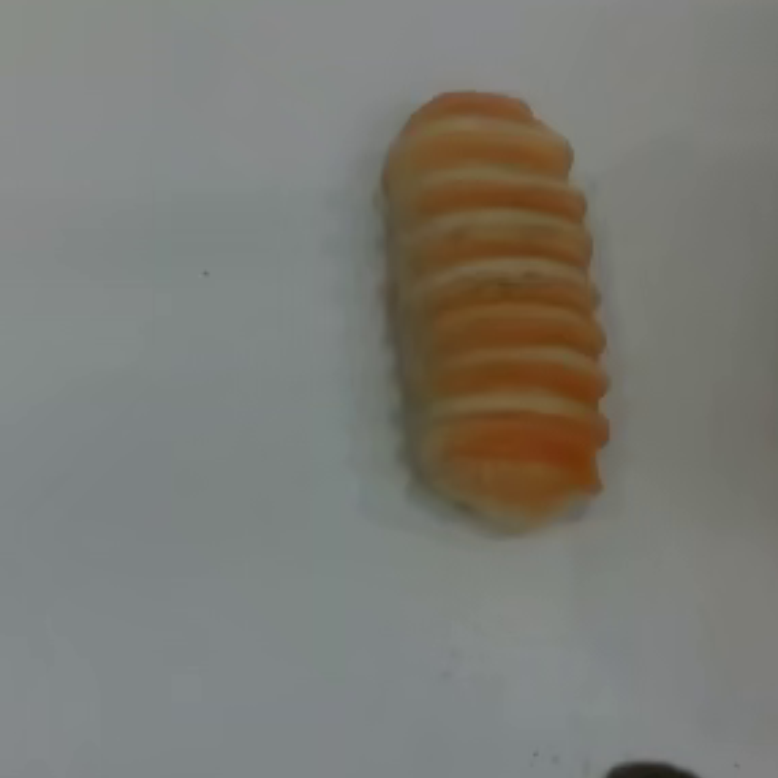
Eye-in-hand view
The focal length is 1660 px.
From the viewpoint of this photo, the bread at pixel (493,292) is 499mm away.
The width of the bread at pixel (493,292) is 62mm.
